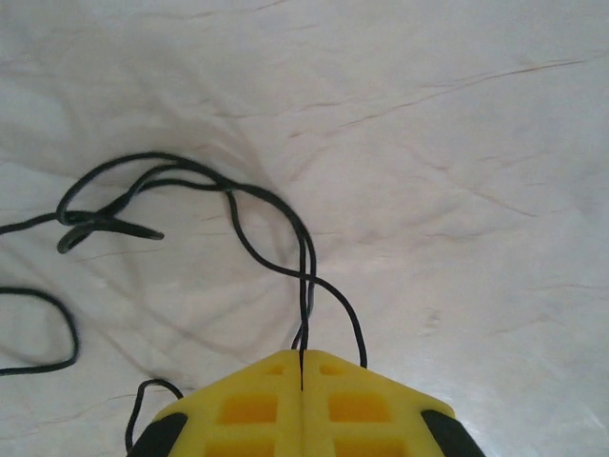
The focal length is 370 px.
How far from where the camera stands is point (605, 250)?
0.148 m

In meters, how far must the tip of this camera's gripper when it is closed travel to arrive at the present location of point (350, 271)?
0.039

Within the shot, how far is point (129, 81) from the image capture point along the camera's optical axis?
87 mm

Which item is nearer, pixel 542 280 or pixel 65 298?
pixel 65 298

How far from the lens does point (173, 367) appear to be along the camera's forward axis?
11.9 cm

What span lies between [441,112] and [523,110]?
0.030 metres

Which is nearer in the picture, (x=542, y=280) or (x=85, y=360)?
(x=85, y=360)

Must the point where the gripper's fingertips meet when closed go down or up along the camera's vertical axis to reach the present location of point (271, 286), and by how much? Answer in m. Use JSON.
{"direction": "up", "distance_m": 0.018}

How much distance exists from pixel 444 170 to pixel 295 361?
0.075 m

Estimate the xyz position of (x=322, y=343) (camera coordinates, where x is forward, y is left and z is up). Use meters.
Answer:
(0.129, -0.008, -0.039)

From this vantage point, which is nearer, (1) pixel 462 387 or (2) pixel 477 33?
(2) pixel 477 33

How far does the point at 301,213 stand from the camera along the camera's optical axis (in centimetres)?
11.0

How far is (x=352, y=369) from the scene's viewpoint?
0.079m

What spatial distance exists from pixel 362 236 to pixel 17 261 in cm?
9.6

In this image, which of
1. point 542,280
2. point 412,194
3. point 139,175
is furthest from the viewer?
point 542,280

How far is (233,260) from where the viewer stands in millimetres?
110

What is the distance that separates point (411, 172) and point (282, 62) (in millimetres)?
50

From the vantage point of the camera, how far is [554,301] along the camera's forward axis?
15.1 centimetres

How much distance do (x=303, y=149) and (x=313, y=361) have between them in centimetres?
5.5

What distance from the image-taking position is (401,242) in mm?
122

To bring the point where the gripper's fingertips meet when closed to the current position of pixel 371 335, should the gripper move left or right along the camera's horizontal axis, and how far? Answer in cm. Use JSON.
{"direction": "right", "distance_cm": 2.5}

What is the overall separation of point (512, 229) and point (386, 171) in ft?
0.185

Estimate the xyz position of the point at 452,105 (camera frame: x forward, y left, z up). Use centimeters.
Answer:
(10.9, -4.5, 3.7)

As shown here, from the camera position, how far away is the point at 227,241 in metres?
0.108

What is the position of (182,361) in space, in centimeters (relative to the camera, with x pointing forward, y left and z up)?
(11.8, 3.7, -4.2)

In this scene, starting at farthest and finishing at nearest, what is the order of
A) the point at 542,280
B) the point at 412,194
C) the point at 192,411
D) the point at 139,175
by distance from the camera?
1. the point at 542,280
2. the point at 412,194
3. the point at 139,175
4. the point at 192,411

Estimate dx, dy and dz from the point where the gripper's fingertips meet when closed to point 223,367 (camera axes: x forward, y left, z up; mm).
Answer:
(30, 26, -10)
